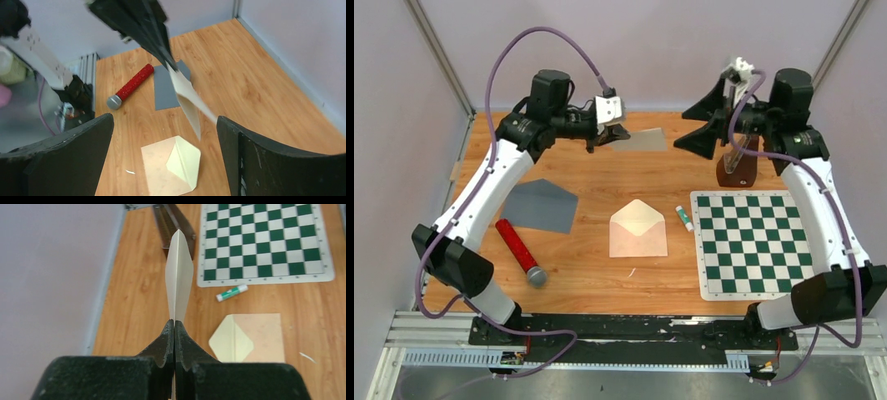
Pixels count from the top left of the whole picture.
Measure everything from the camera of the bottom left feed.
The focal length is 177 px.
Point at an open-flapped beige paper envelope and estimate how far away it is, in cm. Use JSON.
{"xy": [253, 336], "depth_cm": 43.1}
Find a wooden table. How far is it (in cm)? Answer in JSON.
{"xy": [135, 306], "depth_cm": 57.6}
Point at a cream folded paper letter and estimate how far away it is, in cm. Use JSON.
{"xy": [179, 277], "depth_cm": 14.2}
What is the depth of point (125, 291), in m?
0.609
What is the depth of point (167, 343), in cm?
9.6
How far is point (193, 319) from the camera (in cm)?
49.7
